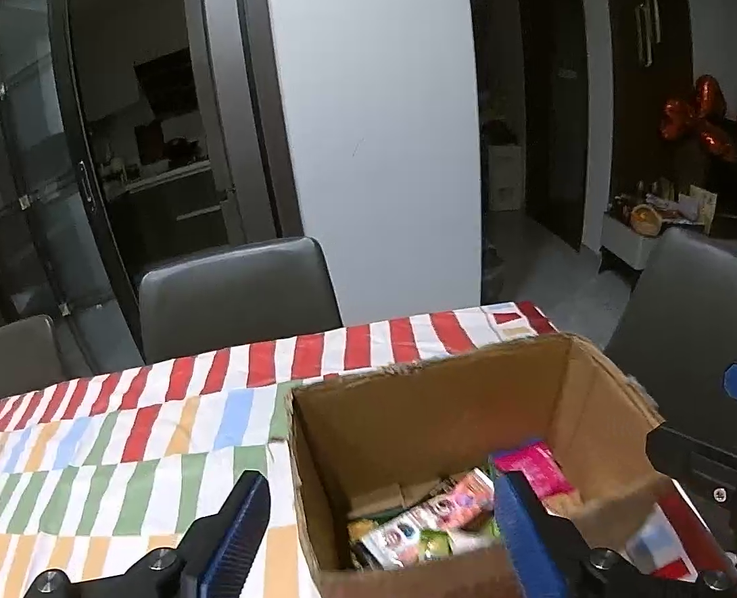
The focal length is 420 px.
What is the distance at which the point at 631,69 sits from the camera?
5.688 feet

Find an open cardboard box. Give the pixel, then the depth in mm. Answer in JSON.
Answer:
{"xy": [597, 399], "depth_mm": 283}

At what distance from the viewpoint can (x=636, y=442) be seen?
0.234 m

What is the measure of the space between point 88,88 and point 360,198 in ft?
10.164

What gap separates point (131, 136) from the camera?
10.013 feet

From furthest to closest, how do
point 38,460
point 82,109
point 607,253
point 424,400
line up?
point 607,253
point 82,109
point 38,460
point 424,400

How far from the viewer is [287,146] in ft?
3.952

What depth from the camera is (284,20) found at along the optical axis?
1015 millimetres

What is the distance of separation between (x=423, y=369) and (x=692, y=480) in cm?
21.0

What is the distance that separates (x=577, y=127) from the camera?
93.46 inches

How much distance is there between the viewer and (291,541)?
324mm

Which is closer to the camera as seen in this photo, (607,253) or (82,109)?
(82,109)

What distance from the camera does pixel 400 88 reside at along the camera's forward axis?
3.779 feet

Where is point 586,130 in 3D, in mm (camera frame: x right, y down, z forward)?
(1354, -1136, 2250)

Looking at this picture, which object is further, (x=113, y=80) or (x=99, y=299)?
(x=113, y=80)

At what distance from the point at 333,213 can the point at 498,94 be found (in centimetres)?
275.5

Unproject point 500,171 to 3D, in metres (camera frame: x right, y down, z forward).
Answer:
(1.073, -1.098, 3.251)

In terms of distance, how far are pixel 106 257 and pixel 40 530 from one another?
1.266m
